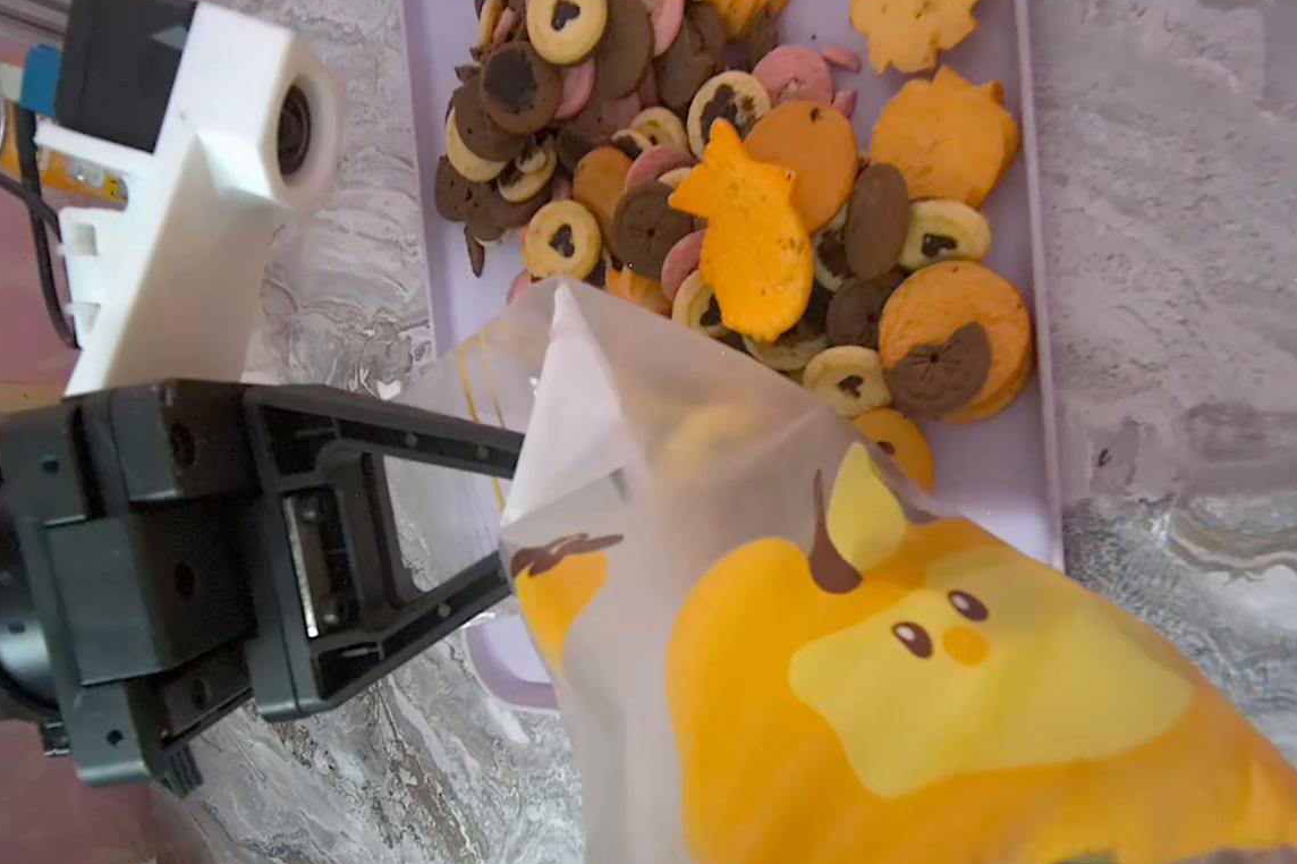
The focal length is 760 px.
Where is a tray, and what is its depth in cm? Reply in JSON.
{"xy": [995, 473], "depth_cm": 24.3}
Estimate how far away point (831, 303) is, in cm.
25.2
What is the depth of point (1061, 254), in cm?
23.0
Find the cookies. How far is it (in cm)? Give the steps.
Pixel: (726, 157)
Edges: (702, 247), (795, 208)
Size in pixels = √((795 − 702)² + (247 − 208)²) = 101 px
Physical size ≈ 3.1 cm
Depth = focal length × physical size ÷ size in pixels = 760 × 3.1 ÷ 101 = 23.3 cm
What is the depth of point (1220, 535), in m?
0.214
